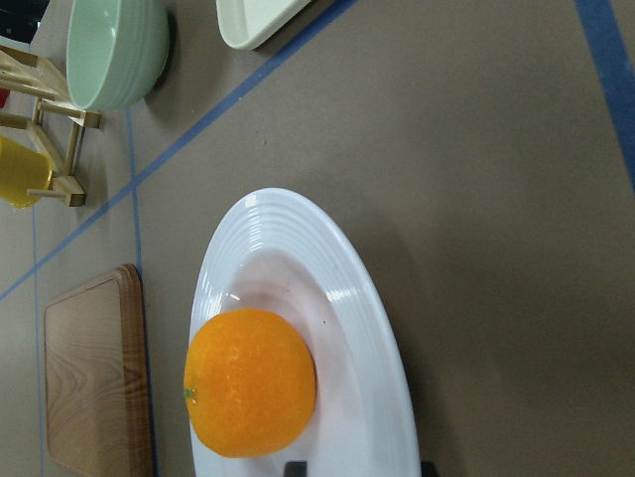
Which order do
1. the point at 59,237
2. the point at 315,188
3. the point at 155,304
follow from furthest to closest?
1. the point at 59,237
2. the point at 155,304
3. the point at 315,188

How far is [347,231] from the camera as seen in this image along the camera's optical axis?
243 mm

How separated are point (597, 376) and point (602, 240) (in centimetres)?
4.6

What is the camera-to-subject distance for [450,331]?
19.5 centimetres

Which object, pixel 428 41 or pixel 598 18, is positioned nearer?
pixel 598 18

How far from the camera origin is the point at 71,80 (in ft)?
1.40

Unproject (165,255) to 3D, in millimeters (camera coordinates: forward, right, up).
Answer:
(398, -133, -17)

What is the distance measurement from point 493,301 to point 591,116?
7.6cm

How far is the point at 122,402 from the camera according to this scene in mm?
417

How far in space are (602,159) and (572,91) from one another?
0.03 m

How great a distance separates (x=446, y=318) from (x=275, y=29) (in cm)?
20.0

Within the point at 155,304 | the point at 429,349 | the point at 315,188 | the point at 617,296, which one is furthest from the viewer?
the point at 155,304

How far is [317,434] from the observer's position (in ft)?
0.75

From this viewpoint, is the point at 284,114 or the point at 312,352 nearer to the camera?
the point at 312,352

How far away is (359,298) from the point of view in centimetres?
17.0

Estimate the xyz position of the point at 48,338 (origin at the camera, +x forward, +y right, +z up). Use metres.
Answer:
(0.607, -0.359, -0.135)

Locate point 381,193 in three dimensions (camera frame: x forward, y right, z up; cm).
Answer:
(22.7, 3.2, 2.2)

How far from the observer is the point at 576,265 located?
162mm

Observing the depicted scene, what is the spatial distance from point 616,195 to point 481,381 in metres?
0.09

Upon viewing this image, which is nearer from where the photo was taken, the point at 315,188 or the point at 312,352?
the point at 312,352

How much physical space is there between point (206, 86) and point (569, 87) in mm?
266

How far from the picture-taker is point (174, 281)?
0.39 metres

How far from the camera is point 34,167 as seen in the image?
55.2 centimetres
